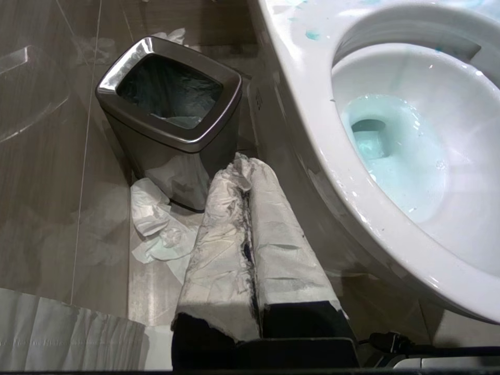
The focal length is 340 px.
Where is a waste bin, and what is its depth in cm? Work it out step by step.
Position in the image: (169, 92)
Opposite edges: (135, 174), (203, 55)
Span in pixels = √((203 - 135)² + (174 - 55)²) = 137 px
True span ≈ 29.4 cm
Distance from the camera = focal length · true span / span in pixels = 340 · 29.4 / 137 = 73.0 cm
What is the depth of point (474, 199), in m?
0.49
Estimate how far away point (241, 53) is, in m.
1.05
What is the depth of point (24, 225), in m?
0.33
